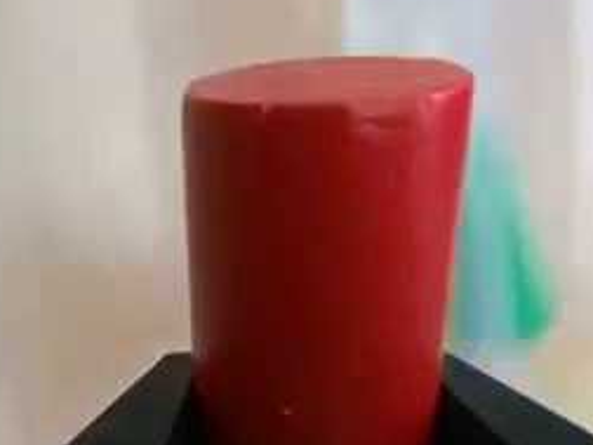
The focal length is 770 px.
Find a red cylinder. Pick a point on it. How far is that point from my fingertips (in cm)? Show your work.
Where the fingertips would meet: pixel (303, 403), depth ≈ 10.9 cm
Red cylinder: pixel (325, 321), depth ≈ 8.0 cm
Ahead = object depth - fingertip depth = 8.0 - 10.9 = -2.9 cm
Right of the fingertips ≈ 0.0 cm
Down from the fingertips ≈ -1.3 cm
Distance = √(ahead² + right² + down²) = √((-2.9)² + 0.0² + (-1.3)²) = 3.2 cm
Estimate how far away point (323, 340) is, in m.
0.080
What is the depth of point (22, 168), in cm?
20.7
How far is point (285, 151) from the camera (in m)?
0.074
